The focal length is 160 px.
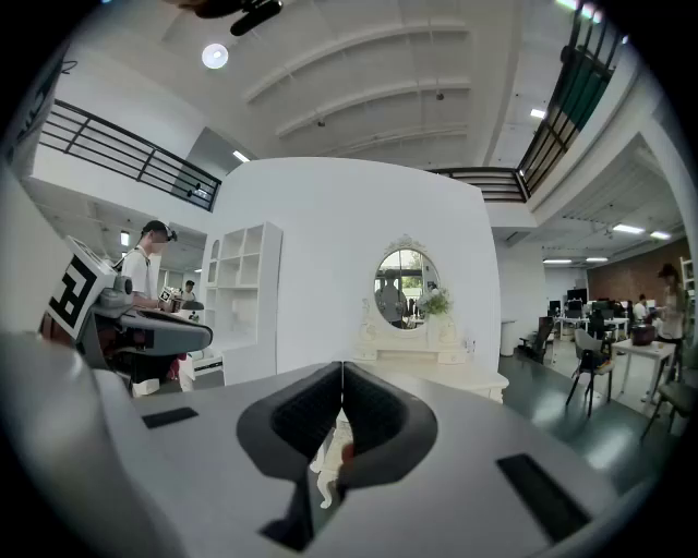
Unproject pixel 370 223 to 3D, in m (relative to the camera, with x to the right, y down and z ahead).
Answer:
(0.194, -0.449, 1.225)

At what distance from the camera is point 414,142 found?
3643 mm

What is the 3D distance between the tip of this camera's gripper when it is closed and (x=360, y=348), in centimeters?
97.6

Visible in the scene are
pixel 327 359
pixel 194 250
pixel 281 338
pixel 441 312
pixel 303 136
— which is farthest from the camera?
pixel 303 136

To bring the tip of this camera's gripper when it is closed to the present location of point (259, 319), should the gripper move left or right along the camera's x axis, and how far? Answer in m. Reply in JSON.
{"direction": "left", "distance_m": 0.730}

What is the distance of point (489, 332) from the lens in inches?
33.43

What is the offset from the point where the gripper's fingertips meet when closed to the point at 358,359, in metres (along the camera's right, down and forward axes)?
(0.091, 0.441, 0.886)

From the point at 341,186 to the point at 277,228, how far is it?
743 millimetres

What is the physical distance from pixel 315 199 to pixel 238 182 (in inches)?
72.71

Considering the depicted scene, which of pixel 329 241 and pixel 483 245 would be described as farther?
pixel 329 241

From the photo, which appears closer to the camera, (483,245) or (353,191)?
(483,245)

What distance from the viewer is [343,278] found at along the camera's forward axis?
1247 mm

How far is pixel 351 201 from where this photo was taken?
132.3 cm

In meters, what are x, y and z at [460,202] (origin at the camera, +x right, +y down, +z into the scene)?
(0.869, -0.600, 1.018)

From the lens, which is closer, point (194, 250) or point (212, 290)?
point (212, 290)

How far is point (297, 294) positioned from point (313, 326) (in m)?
0.317

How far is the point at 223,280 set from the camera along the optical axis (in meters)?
1.573

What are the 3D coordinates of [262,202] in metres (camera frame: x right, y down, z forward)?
(-1.028, -0.992, 1.804)

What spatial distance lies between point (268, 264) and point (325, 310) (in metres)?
0.686

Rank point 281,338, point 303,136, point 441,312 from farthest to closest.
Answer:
point 303,136 → point 281,338 → point 441,312

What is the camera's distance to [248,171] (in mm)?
2133

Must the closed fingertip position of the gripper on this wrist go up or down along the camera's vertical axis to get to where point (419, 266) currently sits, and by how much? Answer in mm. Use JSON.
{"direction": "up", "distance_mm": 159}

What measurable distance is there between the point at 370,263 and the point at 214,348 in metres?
1.333

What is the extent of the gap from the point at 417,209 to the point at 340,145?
179.15 inches

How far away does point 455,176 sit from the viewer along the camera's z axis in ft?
8.130

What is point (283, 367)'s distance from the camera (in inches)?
54.41

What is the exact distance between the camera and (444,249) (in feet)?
3.337
